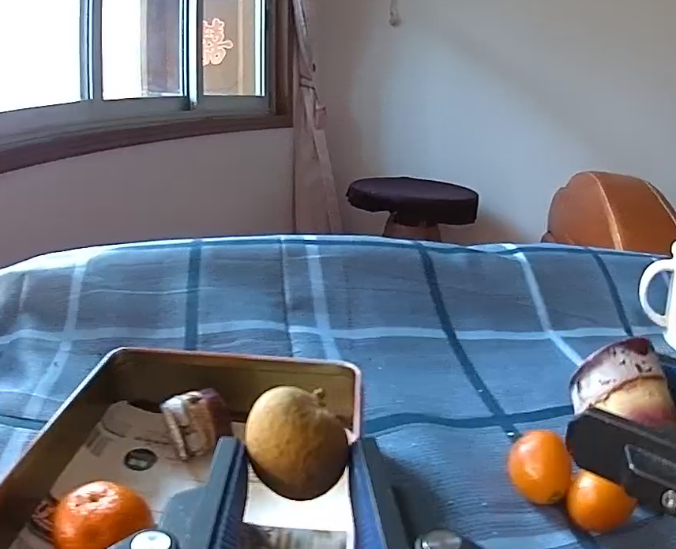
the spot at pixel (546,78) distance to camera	86 in
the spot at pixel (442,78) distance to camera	93 in
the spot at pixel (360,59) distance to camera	97 in
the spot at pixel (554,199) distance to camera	78 in
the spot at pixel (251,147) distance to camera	82 in
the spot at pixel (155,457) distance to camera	10 in
